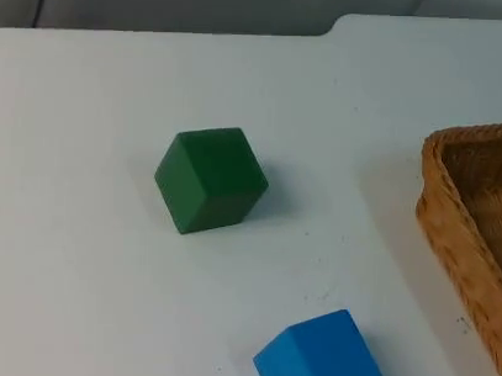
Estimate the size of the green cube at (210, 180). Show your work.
Real size ≈ 6.9 cm
Endpoints: (189, 132), (230, 223)
Apparent size = √((230 - 189)² + (223 - 132)²) = 100 px
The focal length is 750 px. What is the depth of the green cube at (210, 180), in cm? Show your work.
Depth = focal length × real size / apparent size = 750 × 6.9 / 100 = 51.8 cm
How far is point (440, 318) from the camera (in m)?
0.59
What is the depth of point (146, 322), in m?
0.47
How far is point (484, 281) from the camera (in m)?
0.57
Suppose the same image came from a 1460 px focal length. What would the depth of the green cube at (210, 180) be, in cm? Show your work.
Depth = focal length × real size / apparent size = 1460 × 6.9 / 100 = 100.7 cm
